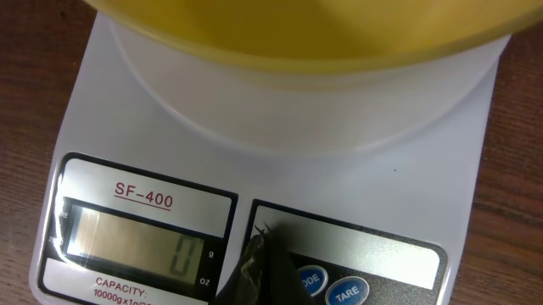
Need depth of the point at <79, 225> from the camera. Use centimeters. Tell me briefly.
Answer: The z-distance from the camera to the point at <79, 225> is 10 centimeters.
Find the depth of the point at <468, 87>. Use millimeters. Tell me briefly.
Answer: The camera sees the point at <468, 87> at a depth of 85 millimeters.
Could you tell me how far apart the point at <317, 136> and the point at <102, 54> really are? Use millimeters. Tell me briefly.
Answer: distance from the point at <317, 136> to the point at <102, 54> is roughly 88 millimeters
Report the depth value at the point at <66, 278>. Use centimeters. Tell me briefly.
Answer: Along the camera's viewing axis, the point at <66, 278> is 10 centimeters out.
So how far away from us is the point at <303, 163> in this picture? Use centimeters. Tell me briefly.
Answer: Looking through the camera, the point at <303, 163> is about 10 centimeters away.
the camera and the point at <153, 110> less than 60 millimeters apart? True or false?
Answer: False
